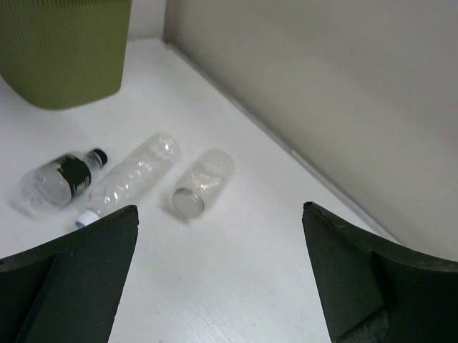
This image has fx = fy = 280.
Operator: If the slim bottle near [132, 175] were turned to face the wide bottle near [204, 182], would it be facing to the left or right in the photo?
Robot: Right.
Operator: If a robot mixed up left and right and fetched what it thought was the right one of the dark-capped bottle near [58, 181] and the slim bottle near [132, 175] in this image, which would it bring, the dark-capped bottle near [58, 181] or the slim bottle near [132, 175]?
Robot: The dark-capped bottle.
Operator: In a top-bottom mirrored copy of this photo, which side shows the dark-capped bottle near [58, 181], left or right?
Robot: Left.
